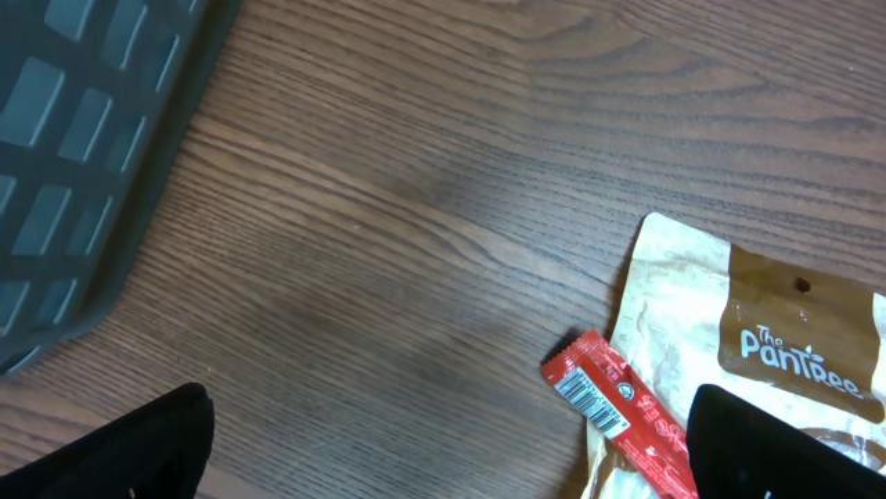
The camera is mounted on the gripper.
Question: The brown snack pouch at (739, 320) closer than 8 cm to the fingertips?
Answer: No

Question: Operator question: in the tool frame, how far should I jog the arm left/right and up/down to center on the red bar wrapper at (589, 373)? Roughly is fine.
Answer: Go 7 cm right and 7 cm down.

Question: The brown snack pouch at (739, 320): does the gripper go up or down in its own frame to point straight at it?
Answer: It's down in the gripper's frame.

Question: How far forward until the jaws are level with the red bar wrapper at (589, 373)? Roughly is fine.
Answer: 9 cm more.

